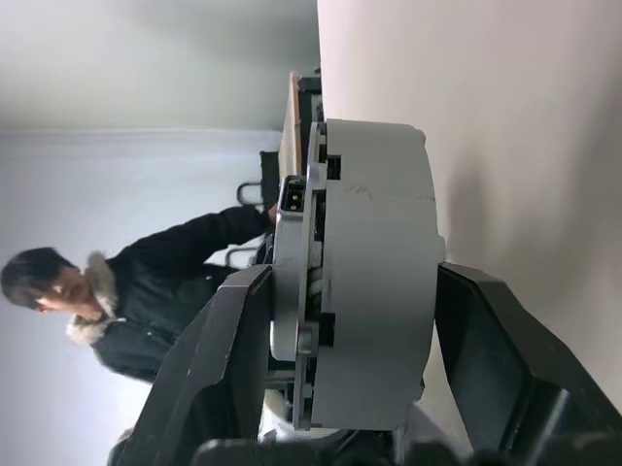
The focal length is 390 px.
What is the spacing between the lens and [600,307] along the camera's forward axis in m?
0.125

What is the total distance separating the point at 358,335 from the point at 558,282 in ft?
0.325

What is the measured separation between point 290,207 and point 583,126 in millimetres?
103

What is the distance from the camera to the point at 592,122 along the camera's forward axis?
12.5 centimetres

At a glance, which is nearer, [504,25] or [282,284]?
[282,284]

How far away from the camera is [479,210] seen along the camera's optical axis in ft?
0.609

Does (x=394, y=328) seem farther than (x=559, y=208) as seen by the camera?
No

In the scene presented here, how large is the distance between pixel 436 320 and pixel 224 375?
0.056 m

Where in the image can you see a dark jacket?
[165, 282]

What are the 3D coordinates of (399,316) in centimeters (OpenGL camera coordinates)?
(2.0, -1.9, -8.7)

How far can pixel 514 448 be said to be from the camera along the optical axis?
6.9 cm

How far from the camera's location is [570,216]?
0.136m

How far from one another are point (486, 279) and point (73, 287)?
111.4 centimetres

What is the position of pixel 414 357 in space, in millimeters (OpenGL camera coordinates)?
(24, -29, -89)

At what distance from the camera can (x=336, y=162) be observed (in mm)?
104

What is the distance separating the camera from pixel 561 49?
5.32 inches

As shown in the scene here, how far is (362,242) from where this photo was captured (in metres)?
0.088

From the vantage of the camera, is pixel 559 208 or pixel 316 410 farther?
pixel 559 208
